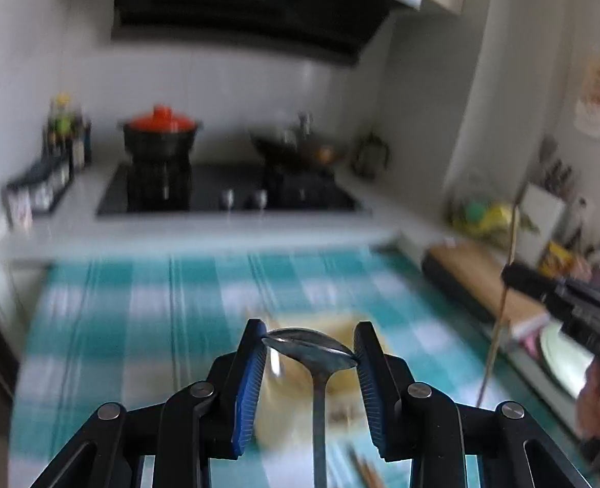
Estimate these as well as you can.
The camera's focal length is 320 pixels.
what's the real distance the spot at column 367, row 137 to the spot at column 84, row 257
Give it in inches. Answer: roughly 42.8 inches
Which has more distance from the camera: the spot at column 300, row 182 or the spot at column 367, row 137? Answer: the spot at column 367, row 137
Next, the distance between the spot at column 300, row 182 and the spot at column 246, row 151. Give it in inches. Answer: roughly 14.4 inches
